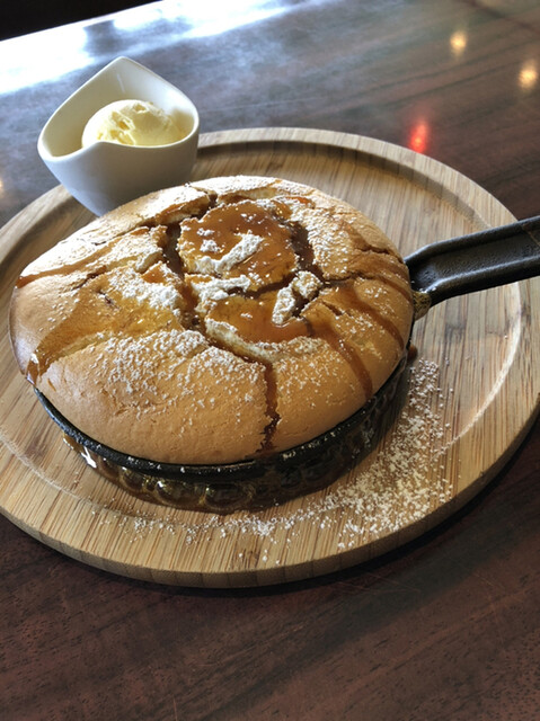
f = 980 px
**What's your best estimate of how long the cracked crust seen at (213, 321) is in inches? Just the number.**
6.1

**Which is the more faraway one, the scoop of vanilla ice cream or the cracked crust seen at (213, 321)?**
scoop of vanilla ice cream

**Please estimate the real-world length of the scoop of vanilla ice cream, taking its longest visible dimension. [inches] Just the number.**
2.0

